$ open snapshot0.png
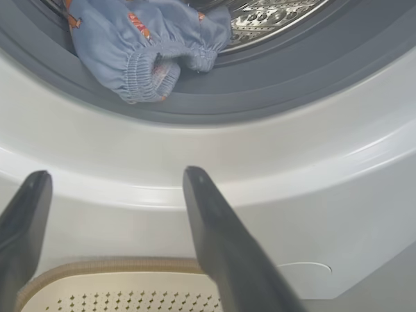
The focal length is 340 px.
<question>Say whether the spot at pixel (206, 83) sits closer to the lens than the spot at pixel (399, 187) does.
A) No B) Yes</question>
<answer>B</answer>
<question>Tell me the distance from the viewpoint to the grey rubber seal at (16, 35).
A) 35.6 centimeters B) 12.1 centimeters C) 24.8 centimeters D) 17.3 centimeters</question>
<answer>D</answer>
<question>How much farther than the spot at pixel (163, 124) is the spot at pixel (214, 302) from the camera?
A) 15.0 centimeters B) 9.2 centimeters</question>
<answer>A</answer>
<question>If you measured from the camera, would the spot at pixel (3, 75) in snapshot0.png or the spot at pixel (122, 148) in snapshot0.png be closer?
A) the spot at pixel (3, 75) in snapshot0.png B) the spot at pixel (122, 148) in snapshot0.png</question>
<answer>A</answer>
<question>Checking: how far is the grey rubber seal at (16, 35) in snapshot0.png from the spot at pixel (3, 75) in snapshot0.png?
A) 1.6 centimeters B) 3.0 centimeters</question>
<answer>B</answer>
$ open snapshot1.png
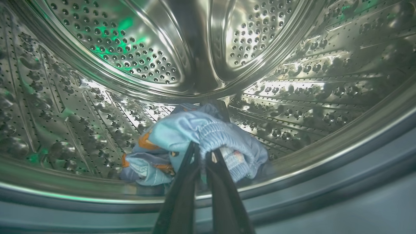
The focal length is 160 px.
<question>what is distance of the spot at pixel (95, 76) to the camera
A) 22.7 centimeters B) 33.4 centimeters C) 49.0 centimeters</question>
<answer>B</answer>
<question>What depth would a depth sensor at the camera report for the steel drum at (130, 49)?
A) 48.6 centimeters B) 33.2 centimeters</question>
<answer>B</answer>
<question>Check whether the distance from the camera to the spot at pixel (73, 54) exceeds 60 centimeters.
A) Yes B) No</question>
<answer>B</answer>
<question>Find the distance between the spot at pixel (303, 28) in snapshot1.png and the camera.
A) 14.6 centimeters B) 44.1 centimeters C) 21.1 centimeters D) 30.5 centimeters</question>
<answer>D</answer>
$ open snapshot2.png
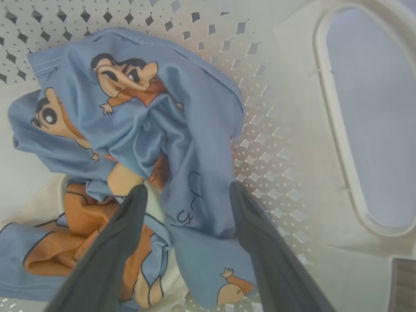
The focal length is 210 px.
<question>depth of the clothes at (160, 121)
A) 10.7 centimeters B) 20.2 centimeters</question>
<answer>A</answer>
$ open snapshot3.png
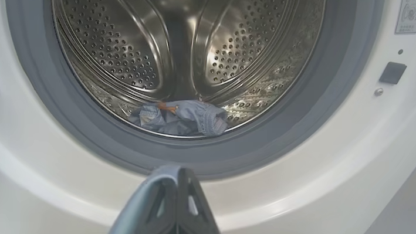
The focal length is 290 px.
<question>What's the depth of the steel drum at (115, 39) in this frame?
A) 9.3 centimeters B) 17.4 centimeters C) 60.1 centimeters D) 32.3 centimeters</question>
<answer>C</answer>
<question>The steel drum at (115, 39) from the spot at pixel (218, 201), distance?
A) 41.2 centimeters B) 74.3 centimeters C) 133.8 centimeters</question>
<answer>A</answer>
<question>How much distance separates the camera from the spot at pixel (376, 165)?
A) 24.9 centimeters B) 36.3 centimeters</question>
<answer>B</answer>
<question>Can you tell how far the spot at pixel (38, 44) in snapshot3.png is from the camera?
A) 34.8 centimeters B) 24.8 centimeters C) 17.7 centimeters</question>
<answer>B</answer>
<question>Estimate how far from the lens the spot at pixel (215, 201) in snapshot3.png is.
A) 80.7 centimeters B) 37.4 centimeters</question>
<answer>B</answer>
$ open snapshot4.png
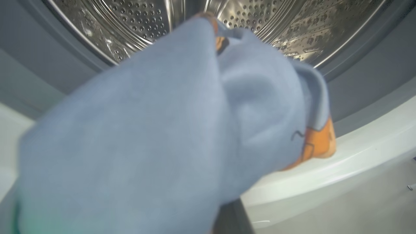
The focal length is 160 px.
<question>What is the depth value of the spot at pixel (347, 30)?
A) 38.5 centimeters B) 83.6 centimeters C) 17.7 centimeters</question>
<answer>C</answer>
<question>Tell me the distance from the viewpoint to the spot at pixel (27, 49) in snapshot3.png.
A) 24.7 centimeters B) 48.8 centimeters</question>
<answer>A</answer>
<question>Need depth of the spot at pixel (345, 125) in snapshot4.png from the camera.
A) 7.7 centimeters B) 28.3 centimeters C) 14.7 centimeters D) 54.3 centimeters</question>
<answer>C</answer>
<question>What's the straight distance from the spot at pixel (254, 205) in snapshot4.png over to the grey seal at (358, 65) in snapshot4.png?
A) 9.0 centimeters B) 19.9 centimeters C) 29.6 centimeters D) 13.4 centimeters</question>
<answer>B</answer>
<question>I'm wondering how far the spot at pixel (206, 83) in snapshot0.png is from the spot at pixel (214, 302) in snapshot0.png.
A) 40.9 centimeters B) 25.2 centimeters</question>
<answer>B</answer>
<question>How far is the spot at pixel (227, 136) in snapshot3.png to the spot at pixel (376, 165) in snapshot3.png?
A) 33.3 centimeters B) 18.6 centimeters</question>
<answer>B</answer>
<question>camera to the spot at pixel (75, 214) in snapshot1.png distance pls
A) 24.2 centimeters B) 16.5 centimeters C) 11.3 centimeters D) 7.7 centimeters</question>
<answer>C</answer>
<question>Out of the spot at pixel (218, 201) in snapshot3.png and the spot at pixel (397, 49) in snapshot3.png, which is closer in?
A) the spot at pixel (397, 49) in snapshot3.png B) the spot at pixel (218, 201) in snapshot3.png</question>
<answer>A</answer>
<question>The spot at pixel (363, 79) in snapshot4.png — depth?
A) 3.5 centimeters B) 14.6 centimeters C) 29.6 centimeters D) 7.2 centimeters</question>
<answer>B</answer>
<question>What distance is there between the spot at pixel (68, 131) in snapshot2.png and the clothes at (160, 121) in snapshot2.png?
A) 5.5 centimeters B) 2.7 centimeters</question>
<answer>A</answer>
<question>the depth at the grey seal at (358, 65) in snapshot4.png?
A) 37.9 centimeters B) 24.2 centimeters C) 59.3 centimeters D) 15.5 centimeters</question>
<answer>D</answer>
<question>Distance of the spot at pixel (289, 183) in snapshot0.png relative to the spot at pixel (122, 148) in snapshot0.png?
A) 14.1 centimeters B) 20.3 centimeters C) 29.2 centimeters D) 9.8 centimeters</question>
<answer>A</answer>
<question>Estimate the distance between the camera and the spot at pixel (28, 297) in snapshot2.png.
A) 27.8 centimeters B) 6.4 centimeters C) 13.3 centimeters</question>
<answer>C</answer>
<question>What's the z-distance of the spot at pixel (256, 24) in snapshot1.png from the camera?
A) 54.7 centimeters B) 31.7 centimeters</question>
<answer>B</answer>
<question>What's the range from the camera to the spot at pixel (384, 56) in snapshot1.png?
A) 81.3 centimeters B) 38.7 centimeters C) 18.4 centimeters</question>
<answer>C</answer>
